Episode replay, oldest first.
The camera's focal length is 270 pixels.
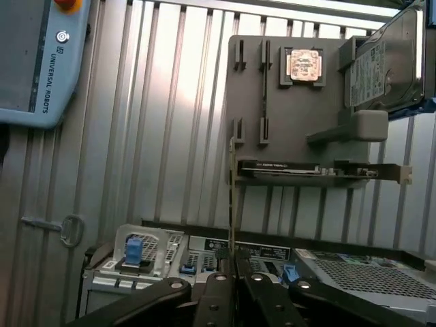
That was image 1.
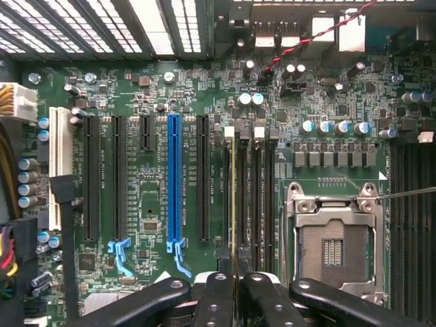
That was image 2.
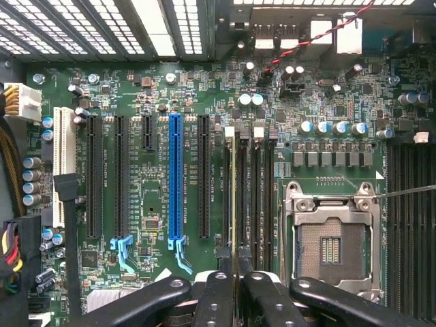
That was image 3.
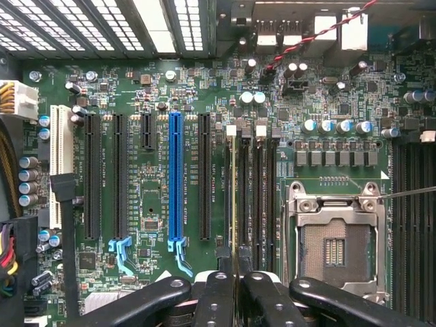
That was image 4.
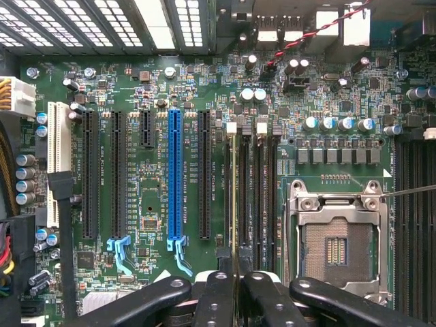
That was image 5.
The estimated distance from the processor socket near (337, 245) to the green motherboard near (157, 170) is 5.6 in.
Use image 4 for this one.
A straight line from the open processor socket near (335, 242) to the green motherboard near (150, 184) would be 5.6 in long.
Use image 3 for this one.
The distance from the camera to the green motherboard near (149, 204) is 8.0 in.
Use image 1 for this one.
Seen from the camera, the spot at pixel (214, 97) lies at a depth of 15.6 in.
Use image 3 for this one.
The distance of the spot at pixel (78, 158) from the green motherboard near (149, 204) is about 2.6 in.
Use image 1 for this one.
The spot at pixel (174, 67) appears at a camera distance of 15.6 in.
